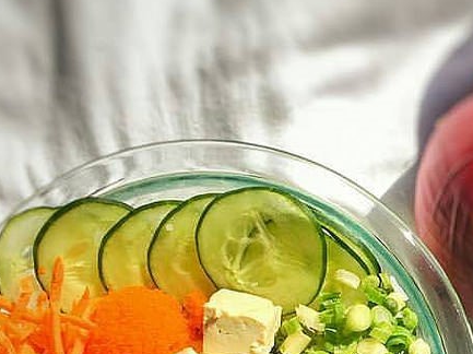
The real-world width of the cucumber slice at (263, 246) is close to 44 mm.
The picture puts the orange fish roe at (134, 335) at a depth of 498 mm.
